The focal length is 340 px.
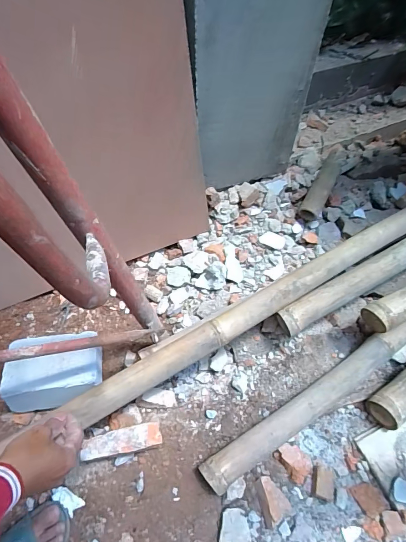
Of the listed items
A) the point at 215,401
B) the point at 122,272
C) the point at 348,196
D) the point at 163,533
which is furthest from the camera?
the point at 348,196

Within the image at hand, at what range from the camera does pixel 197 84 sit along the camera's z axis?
0.752 metres

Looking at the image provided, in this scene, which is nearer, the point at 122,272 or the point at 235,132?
the point at 122,272

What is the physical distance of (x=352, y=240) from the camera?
853 mm

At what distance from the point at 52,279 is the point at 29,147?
17.3 cm

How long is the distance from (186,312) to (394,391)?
0.531 meters

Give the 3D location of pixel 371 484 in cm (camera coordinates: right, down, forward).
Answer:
(34.9, 44.3, 70.6)

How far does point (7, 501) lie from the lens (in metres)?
0.350

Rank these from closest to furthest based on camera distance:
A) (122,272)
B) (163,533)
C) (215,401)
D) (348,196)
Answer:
(122,272)
(163,533)
(215,401)
(348,196)

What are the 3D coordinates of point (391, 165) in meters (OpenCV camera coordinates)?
(0.643, -0.359, 1.160)

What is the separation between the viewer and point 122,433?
2.258 feet

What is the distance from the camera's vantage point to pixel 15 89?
30.2 centimetres

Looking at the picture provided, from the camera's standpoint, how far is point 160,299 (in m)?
0.960

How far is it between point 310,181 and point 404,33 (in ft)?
2.105

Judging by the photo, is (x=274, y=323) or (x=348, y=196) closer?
(x=274, y=323)

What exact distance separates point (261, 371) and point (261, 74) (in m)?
0.714

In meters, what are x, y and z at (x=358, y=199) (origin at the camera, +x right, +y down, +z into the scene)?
(0.490, -0.225, 1.070)

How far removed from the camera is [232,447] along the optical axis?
28.12 inches

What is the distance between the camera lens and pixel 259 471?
2.394 feet

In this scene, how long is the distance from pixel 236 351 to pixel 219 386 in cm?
10.1

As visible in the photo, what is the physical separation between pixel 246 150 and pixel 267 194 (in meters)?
0.165

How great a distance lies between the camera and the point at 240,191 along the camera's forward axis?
1035 millimetres

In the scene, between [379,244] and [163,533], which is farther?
[379,244]
